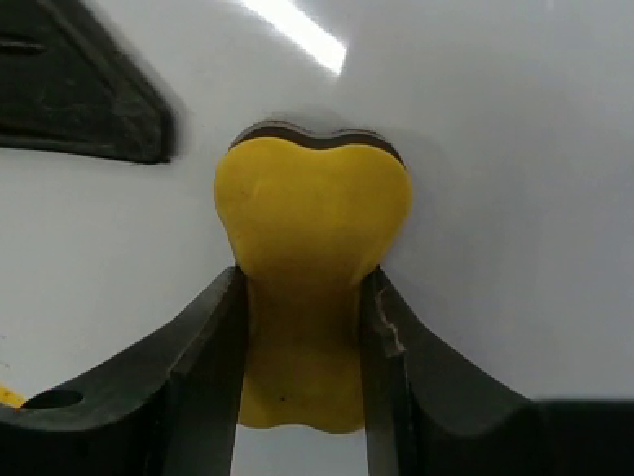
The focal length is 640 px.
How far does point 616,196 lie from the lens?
14.4 centimetres

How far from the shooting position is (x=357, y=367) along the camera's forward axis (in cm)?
14.9

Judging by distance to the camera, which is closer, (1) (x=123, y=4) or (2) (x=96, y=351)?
(1) (x=123, y=4)

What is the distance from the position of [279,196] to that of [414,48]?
0.05 metres

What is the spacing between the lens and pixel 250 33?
0.470ft

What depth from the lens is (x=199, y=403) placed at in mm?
90

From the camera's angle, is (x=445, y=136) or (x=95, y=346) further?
(x=95, y=346)

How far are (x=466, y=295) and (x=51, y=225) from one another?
0.11 m

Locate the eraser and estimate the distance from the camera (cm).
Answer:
(308, 242), 13.0 cm

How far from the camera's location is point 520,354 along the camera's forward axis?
16.4cm

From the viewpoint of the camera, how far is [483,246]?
6.10 inches

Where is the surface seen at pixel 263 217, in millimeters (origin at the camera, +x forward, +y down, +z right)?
(129, -4, -11)

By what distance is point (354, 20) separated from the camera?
138 mm

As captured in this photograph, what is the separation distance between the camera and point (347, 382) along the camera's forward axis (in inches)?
5.92

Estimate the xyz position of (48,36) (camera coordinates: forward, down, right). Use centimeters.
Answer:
(14.3, -4.5, -6.1)

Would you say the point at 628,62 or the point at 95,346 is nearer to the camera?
the point at 628,62

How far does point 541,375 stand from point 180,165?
0.351 feet
